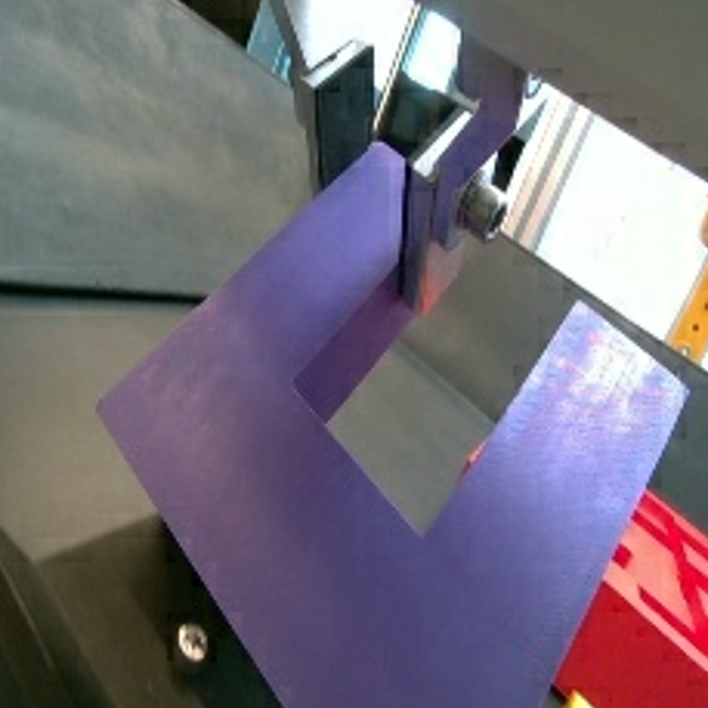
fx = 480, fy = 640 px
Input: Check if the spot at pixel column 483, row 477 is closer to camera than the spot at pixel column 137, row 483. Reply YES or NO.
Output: YES.
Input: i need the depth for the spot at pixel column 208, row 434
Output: 15.4 cm.
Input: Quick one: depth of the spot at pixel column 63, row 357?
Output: 24.5 cm.
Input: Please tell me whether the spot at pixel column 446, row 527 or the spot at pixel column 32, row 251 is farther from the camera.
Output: The spot at pixel column 32, row 251.
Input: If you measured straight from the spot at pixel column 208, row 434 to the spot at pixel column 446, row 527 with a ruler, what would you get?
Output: 7.7 cm.
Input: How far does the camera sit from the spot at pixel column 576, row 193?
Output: 60.1 cm.
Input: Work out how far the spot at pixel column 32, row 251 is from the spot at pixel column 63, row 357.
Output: 5.9 cm.
